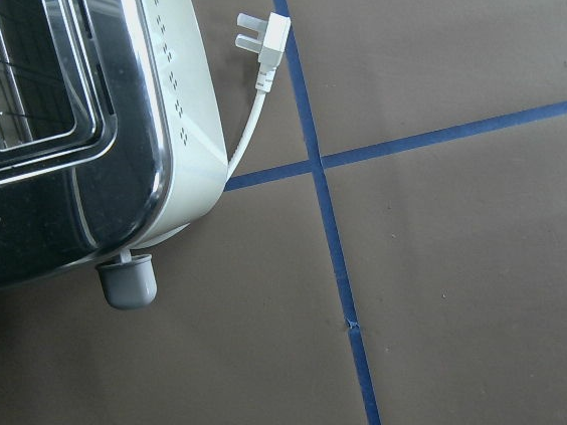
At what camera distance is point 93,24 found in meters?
0.186

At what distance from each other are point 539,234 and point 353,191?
0.151 metres

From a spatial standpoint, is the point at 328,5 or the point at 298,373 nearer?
the point at 328,5

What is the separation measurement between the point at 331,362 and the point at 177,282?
5.49 inches

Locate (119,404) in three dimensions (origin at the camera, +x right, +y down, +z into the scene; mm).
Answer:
(-135, 157, 387)

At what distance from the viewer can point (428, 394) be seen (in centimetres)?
37.7

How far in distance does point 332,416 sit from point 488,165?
237 millimetres

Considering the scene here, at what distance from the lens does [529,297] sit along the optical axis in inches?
14.49

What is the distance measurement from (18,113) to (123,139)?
6.6 cm

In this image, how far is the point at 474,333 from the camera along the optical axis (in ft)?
1.220

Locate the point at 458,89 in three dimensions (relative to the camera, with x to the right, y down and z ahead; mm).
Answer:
(136, -95, 358)

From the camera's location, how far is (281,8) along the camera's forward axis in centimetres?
35.7

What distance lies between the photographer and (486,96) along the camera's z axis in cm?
35.7

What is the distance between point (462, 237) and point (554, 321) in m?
0.101

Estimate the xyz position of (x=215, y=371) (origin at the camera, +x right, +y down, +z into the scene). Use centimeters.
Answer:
(-5.5, 12.9, 38.2)

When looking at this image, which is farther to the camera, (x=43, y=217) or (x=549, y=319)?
(x=549, y=319)

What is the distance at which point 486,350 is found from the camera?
37.3 cm

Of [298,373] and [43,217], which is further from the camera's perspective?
[298,373]

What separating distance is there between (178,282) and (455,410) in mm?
248

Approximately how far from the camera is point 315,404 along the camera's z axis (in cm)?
38.1

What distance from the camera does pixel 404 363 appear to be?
14.80 inches
